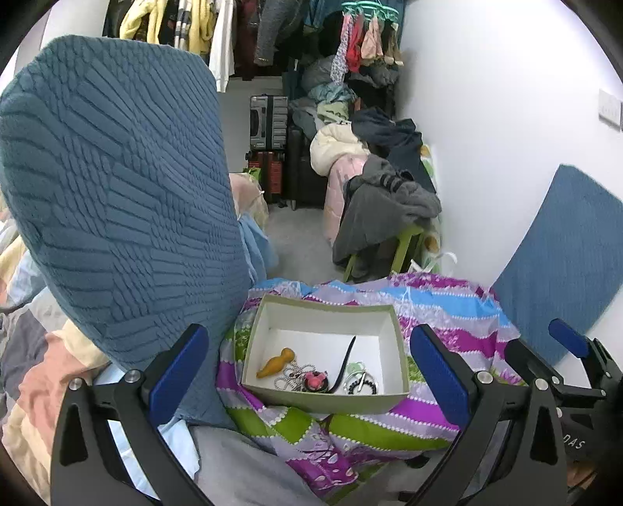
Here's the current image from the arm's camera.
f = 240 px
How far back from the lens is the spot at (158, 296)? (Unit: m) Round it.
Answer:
0.18 m
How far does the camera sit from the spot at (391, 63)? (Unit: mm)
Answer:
910 mm
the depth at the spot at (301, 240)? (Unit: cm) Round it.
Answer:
147 cm
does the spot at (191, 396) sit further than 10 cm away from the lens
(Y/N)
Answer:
Y
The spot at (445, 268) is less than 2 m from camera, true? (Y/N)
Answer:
Y
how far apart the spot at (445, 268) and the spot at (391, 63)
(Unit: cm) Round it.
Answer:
109 cm
